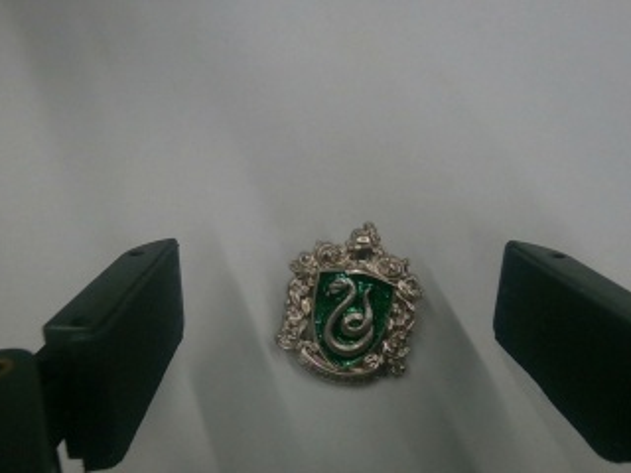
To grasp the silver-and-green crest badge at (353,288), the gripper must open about 3.2 centimetres.
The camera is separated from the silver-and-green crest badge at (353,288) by 10.5 centimetres.
